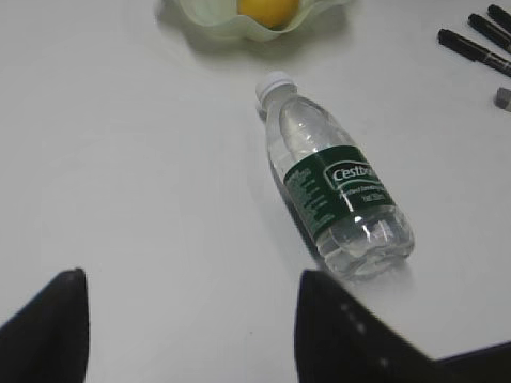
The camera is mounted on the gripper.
I need to know whether the bottle is too wide for fingers that open to 10 cm. Is it? Write 1 for yes and 0 for no. 0
Tell me: right or left, which way does the bottle have to move to be centred across the width of the photo? Left
